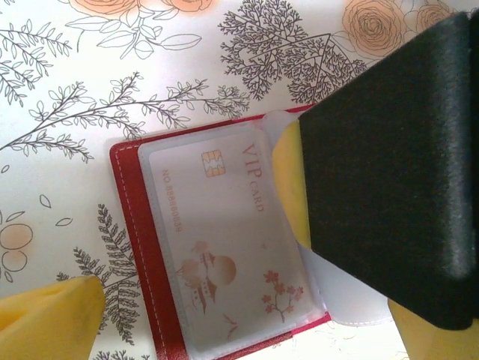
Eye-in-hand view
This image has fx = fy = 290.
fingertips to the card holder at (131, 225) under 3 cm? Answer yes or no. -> No
